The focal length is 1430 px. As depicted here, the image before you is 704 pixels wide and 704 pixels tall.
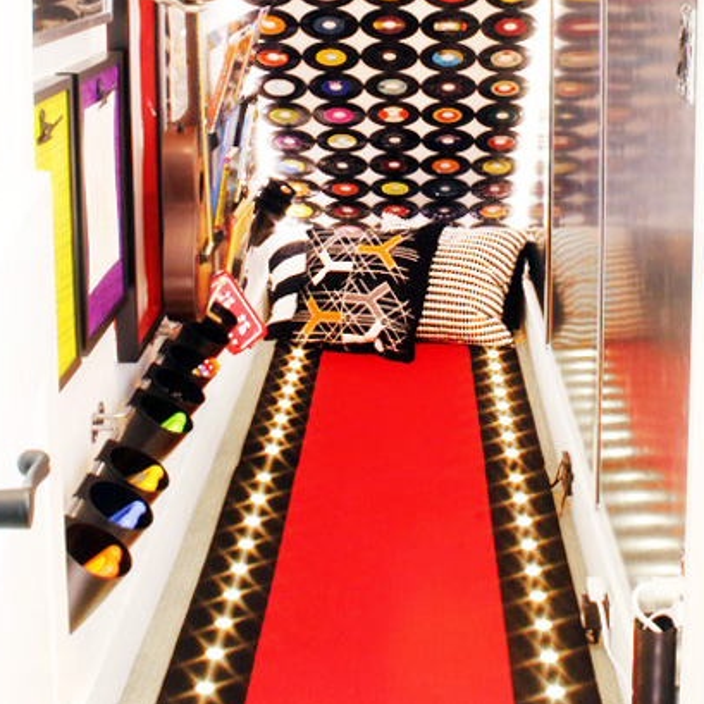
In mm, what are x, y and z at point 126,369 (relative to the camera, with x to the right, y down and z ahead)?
(-450, 34, 2846)

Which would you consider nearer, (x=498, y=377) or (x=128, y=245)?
(x=128, y=245)

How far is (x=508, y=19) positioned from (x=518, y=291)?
0.78 meters

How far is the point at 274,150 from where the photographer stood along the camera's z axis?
425 cm

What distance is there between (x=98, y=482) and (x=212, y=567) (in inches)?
23.8

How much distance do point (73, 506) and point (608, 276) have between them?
1.10 m

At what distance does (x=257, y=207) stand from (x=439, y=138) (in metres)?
0.58

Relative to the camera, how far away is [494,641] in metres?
2.63

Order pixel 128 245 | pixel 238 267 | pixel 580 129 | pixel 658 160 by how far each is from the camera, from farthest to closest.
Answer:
pixel 238 267 > pixel 580 129 > pixel 128 245 > pixel 658 160

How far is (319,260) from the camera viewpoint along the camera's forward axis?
400 centimetres

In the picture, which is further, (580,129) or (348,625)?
(580,129)

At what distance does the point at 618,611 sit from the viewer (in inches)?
99.0

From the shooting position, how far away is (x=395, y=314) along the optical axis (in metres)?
3.95

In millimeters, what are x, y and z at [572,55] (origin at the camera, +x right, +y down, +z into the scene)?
(509, -685, 3313)

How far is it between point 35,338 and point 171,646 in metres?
1.39

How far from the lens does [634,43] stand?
2396 mm

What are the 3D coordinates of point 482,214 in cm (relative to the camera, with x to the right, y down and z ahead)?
(39, -41, 430)

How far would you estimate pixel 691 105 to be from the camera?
1.88 meters

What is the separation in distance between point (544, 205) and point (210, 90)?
1.13m

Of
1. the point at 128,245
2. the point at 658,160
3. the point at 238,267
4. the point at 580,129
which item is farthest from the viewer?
the point at 238,267

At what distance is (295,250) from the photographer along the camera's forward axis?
4.08 m

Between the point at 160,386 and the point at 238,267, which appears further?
the point at 238,267

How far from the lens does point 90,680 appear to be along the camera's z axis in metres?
2.24
